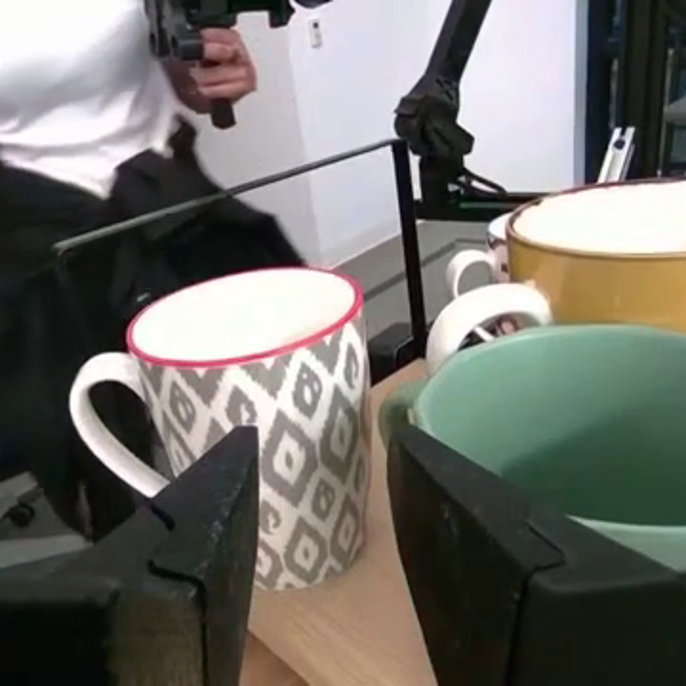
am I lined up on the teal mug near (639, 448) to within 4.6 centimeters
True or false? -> False.
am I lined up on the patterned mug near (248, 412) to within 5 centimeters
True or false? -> True.
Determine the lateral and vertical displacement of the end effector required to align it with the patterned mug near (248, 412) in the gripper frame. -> Left: 2 centimeters and down: 3 centimeters.
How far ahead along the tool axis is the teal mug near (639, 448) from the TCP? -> 6 centimeters.
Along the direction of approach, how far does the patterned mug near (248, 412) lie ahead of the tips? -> 8 centimeters.
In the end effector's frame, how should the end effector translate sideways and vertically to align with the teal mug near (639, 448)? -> Right: 9 centimeters and down: 3 centimeters.
